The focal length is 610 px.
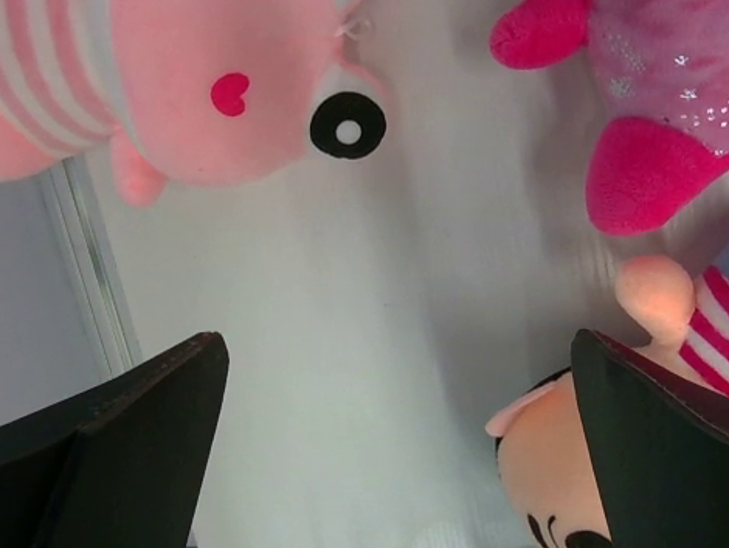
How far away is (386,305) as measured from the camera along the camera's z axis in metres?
0.289

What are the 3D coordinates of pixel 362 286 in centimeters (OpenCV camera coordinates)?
(-0.1, 0.6, 29.0)

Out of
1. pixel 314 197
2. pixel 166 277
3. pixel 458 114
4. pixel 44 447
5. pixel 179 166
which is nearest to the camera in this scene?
pixel 44 447

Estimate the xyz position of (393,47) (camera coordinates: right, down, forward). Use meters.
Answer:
(0.012, -0.096, 0.255)

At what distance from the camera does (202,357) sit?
5.30 inches

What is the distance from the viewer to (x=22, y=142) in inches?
10.32

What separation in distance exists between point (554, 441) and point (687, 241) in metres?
0.104

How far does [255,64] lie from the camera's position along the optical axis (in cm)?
20.5

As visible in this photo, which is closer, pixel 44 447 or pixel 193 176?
pixel 44 447

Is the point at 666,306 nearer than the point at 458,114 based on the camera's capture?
Yes

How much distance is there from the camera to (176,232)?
1.024 ft

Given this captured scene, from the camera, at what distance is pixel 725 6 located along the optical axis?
0.540 feet

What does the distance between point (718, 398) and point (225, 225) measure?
0.809ft

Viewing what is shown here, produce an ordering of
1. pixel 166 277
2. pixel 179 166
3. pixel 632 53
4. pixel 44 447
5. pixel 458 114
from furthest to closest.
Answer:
pixel 166 277 → pixel 458 114 → pixel 179 166 → pixel 632 53 → pixel 44 447

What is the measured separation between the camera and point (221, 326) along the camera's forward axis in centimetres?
32.0

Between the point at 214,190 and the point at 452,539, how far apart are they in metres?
0.216

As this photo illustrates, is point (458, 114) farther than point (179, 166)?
Yes

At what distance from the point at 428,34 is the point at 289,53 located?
0.229 ft

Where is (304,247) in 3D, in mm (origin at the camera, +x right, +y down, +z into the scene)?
(-28, -13, 293)

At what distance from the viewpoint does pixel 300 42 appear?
210 millimetres

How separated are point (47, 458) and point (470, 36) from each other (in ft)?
0.727

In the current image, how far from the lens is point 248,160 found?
0.756ft

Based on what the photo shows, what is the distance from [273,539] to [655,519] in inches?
11.48
